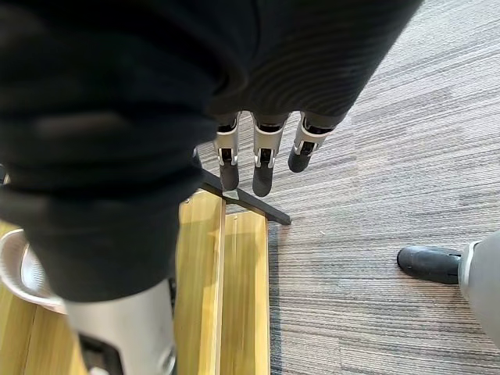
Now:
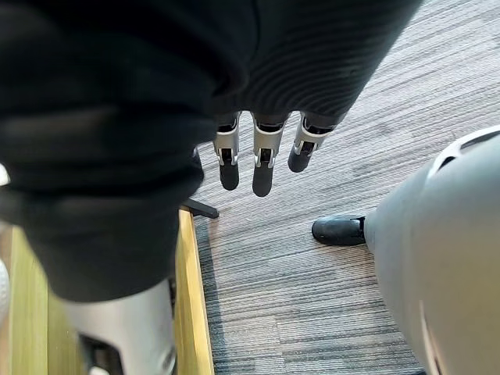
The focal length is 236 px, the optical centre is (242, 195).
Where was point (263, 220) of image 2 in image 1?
[339, 236]
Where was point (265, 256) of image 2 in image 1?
[336, 274]
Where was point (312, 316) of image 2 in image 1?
[383, 351]
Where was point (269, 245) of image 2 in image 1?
[342, 264]
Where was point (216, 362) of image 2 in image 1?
[271, 367]
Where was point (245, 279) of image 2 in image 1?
[311, 293]
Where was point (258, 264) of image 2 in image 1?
[327, 281]
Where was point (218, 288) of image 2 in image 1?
[280, 295]
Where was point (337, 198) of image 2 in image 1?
[435, 226]
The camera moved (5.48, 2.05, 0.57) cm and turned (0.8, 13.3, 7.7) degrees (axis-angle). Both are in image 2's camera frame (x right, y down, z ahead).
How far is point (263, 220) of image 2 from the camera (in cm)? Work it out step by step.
Same point in image 1: (339, 236)
Lens distortion: small
With the camera's turn undone = (339, 236) rotated by (-0.8, -13.3, -7.7) degrees = (284, 228)
Disparity in x = 284 - 263 = 21 px
Pixels from centre = 284 - 242 = 42 px
Depth = (focal length × move right - pixels from centre × move ahead) / disparity = (236 × 5.48 - 42 × 0.57) / 21 = (1293.28 - 23.94) / 21 = 1269.34 / 21 = 60.4 cm
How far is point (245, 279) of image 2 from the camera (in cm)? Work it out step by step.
Same point in image 1: (311, 293)
Lens distortion: small
With the camera's turn undone = (311, 293) rotated by (-0.8, -13.3, -7.7) degrees = (267, 286)
Disparity in x = 267 - 245 = 22 px
Pixels from centre = 267 - 242 = 25 px
Depth = (focal length × move right - pixels from centre × move ahead) / disparity = (236 × 5.48 - 25 × 0.57) / 22 = (1293.28 - 14.25) / 22 = 1279.03 / 22 = 58.1 cm
